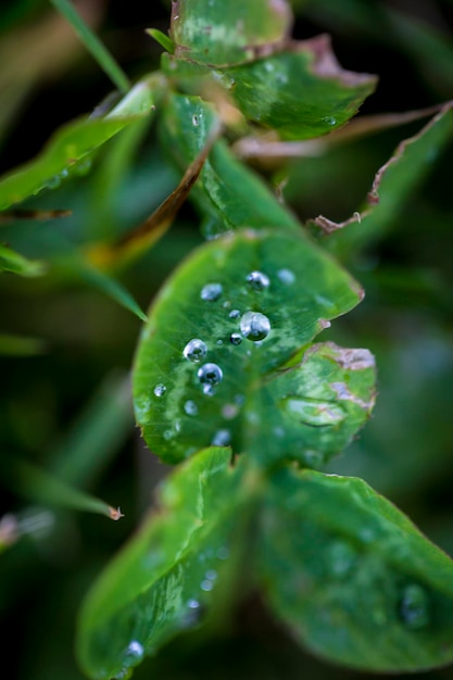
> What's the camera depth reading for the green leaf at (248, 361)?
6.7 cm
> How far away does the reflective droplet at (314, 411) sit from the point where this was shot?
6.9 cm
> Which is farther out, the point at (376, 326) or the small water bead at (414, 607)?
The point at (376, 326)
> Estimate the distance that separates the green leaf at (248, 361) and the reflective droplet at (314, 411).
0.5 cm
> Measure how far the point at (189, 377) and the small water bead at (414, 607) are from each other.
2.4 cm
